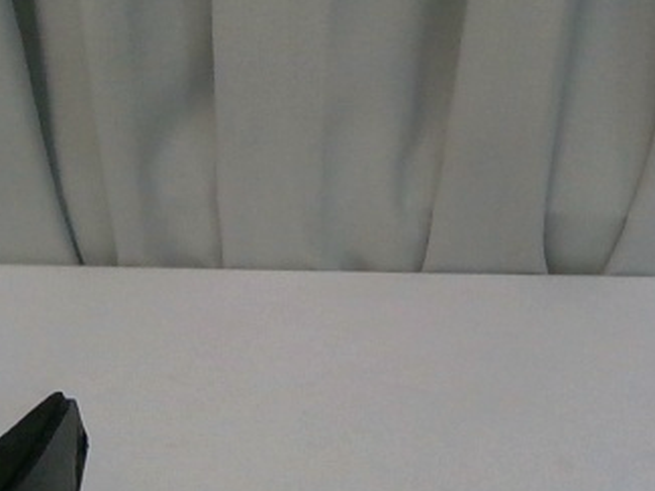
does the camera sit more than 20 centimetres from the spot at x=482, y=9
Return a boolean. True
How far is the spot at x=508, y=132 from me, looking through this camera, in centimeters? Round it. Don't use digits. Fifty centimetres
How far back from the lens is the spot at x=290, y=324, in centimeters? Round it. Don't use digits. Fifty-five centimetres
